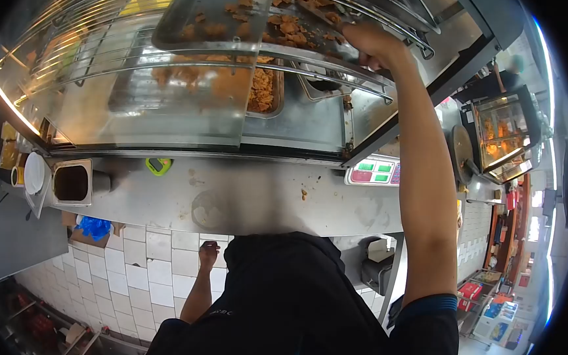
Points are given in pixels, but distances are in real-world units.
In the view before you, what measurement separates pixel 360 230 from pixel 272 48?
592 millimetres

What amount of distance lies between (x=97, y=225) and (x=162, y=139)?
3.032 ft

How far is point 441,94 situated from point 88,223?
141.0 centimetres

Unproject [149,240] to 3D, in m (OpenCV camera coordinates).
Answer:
(-0.879, 0.412, 1.063)

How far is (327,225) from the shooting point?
0.594 meters

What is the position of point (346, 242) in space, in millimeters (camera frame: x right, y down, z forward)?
(435, 445, 1307)

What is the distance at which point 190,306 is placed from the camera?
399 mm

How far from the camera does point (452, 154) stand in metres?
0.801

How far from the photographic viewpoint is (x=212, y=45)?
0.187 m

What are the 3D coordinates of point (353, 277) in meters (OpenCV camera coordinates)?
(0.522, 0.728, 1.303)

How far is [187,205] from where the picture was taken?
48.7 cm

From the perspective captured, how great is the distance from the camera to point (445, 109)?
850mm

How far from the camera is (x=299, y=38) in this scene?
26.3 cm

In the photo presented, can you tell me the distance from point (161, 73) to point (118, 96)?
11.5 centimetres

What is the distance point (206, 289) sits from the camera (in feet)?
1.593

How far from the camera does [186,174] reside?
0.492 meters
